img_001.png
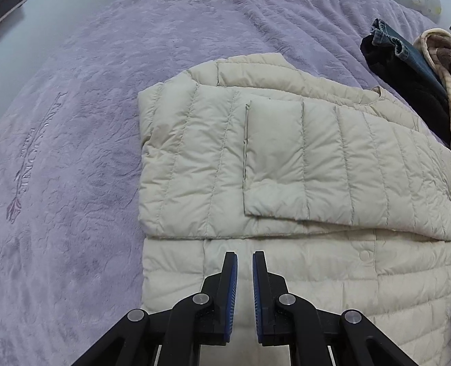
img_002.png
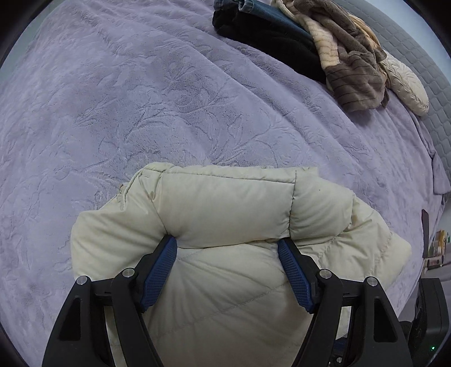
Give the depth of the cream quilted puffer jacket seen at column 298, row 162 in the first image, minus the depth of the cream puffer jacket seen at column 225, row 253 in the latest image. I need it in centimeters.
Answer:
7.6
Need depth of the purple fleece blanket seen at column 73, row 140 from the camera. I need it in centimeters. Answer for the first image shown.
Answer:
23.6
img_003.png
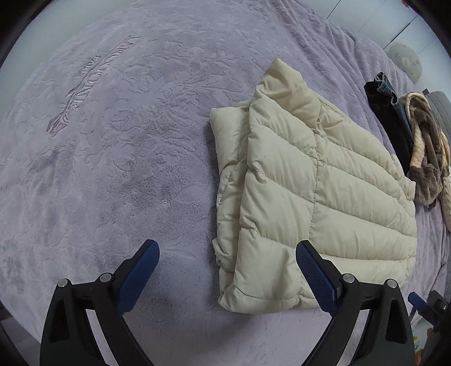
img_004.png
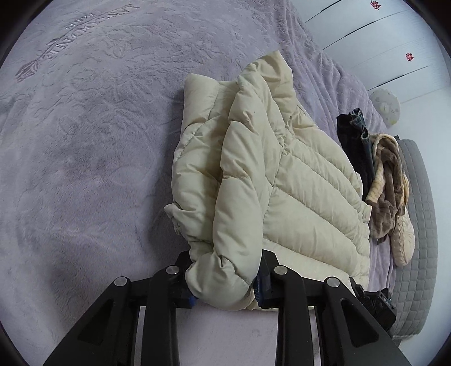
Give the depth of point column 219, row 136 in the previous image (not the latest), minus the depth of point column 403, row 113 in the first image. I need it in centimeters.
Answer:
-7.2
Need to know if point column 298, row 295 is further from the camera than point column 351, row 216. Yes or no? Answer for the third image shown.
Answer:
No.
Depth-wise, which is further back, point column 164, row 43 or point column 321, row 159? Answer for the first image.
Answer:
point column 164, row 43
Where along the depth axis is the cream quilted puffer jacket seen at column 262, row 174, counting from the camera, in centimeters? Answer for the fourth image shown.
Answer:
10.6
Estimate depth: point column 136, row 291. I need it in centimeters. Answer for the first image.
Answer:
16.6
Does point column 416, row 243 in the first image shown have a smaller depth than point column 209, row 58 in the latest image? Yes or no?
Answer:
Yes.
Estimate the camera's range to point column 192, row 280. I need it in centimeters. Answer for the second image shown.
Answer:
9.8
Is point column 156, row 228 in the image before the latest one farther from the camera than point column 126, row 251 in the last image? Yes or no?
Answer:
Yes.
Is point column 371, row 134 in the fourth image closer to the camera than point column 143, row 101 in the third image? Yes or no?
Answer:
No.
